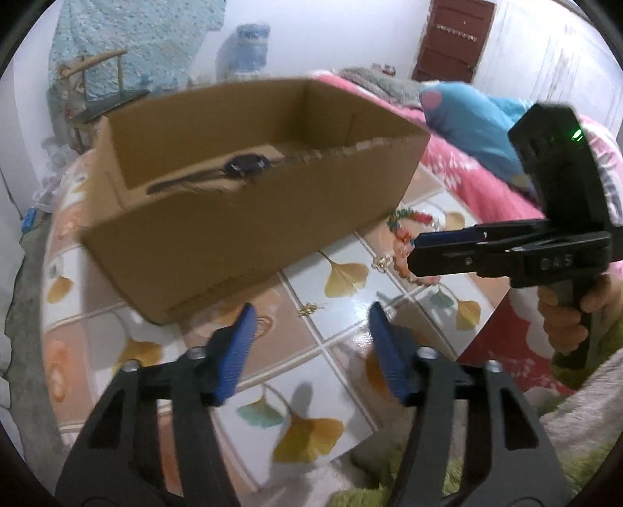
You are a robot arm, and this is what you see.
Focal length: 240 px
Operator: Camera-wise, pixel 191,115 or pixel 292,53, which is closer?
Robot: pixel 191,115
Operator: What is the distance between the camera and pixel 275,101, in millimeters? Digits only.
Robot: 298
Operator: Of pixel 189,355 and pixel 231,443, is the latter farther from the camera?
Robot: yes
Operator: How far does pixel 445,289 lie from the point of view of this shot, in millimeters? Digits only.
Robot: 222
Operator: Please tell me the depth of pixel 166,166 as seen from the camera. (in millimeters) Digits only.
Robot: 258
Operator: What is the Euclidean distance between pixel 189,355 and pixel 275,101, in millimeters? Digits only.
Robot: 340
